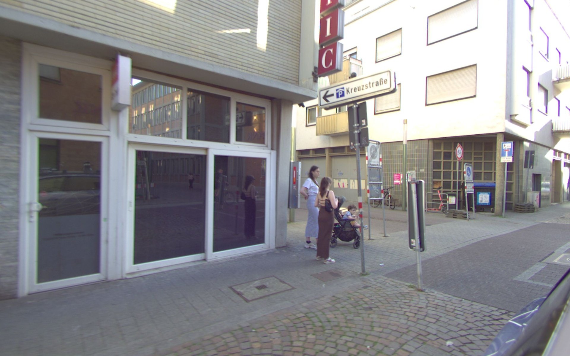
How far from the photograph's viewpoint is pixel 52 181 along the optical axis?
3912 mm

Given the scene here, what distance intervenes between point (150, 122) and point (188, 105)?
73cm

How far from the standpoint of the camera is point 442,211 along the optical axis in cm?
1400

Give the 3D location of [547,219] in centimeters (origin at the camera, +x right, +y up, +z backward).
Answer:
(1100, -177, -1219)

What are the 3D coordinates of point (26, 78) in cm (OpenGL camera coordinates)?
(-316, 115, -366)

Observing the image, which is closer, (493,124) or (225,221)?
(225,221)

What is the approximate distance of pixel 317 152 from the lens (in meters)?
22.9

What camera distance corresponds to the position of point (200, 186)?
533cm

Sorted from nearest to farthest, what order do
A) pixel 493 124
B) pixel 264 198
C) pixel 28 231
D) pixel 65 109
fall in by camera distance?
1. pixel 28 231
2. pixel 65 109
3. pixel 264 198
4. pixel 493 124

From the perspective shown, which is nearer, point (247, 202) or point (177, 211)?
point (177, 211)

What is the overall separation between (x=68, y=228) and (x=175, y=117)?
2.17 m

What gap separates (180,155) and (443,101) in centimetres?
1444

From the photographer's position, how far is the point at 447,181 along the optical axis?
1560cm

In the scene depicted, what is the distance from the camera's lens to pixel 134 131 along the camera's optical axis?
4519 mm

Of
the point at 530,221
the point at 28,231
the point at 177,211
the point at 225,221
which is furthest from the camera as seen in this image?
the point at 530,221

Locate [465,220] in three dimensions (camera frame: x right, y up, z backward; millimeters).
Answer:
(6863, -1660, -10954)

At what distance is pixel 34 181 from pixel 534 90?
19.6m

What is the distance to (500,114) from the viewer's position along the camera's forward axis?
13.0 m

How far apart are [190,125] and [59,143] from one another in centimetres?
186

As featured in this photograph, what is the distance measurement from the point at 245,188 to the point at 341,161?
1470 cm

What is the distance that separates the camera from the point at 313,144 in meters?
22.6

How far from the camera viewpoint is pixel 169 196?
4.95m

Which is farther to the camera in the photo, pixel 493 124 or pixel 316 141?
pixel 316 141
